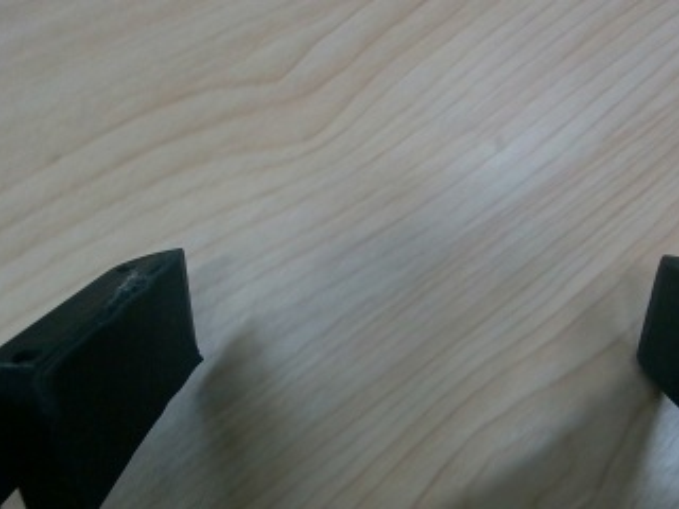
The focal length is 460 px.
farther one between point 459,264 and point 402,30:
point 402,30
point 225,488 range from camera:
0.094 meters
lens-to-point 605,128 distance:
0.117 meters
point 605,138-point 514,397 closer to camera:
point 514,397
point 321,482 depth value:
0.092 meters
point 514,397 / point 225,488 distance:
0.062 meters
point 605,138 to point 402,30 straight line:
0.069 meters
